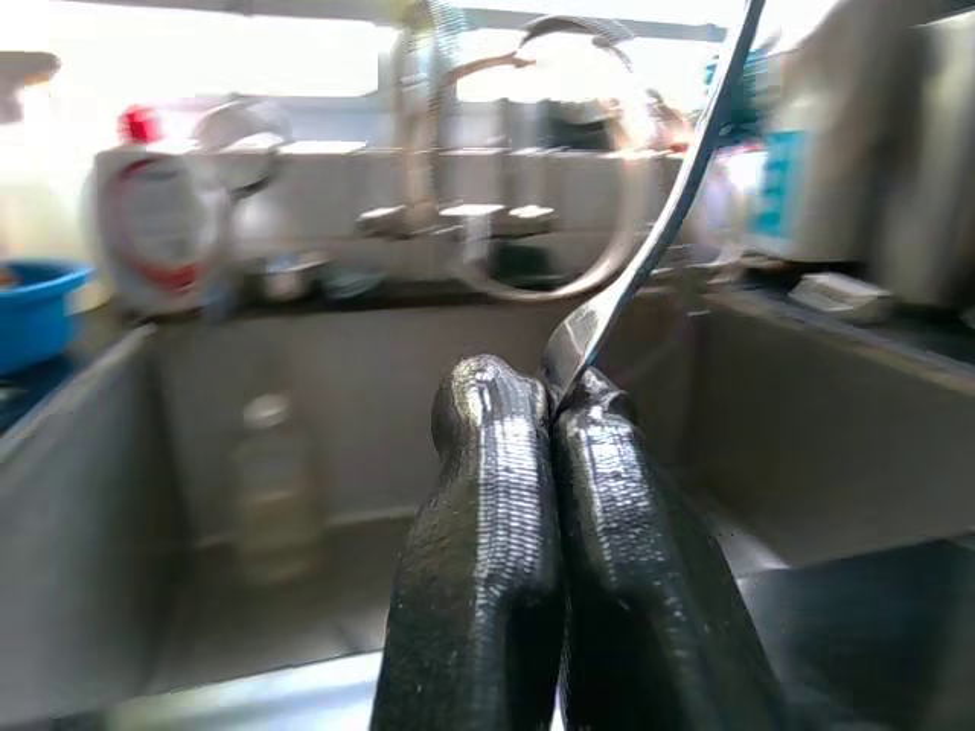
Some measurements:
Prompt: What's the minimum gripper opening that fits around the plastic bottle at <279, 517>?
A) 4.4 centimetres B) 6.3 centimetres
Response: B) 6.3 centimetres

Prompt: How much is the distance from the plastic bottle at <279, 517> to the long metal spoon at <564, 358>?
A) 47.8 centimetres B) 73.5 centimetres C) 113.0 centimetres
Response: A) 47.8 centimetres

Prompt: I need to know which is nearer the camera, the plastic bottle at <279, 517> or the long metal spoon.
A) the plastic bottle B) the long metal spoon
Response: B) the long metal spoon

